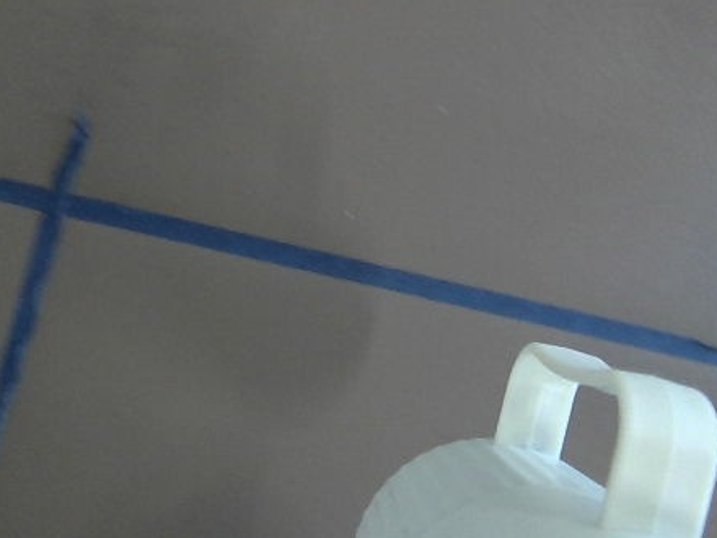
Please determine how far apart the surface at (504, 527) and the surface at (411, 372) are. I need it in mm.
179 millimeters or so.
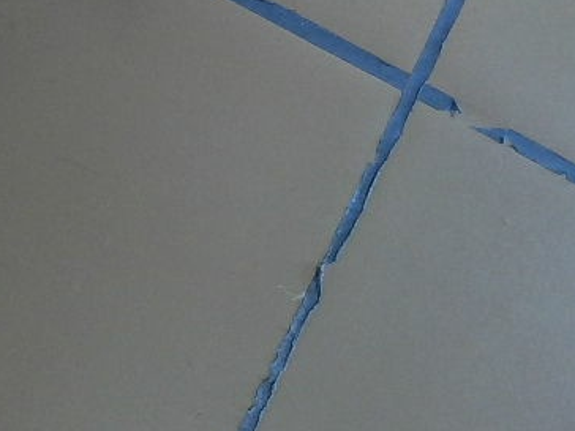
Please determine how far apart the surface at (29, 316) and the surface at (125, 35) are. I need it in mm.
148 millimeters or so.
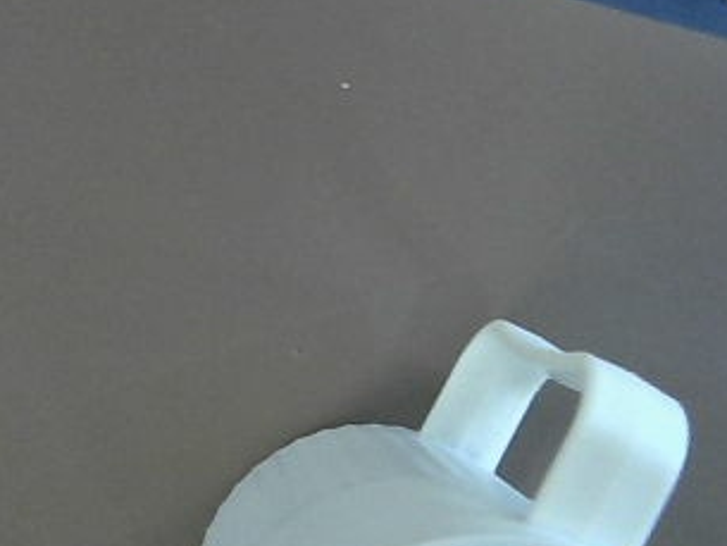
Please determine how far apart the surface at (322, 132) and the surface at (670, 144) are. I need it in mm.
80 millimeters or so.
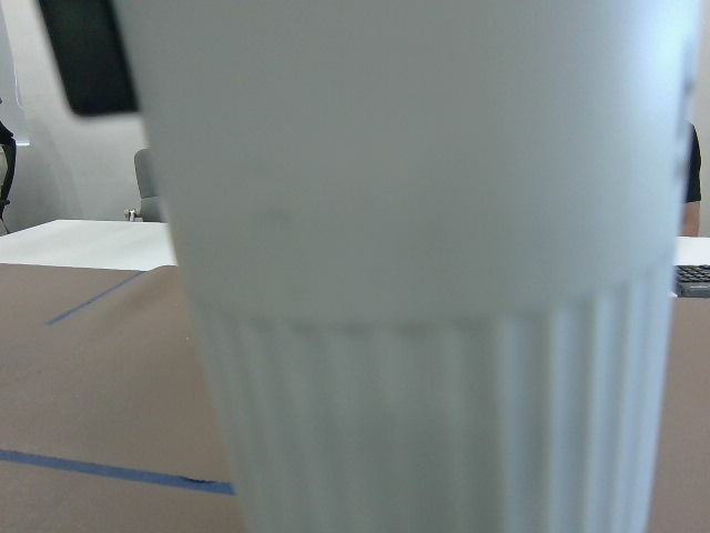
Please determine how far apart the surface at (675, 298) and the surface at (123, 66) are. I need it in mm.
665 millimeters or so.
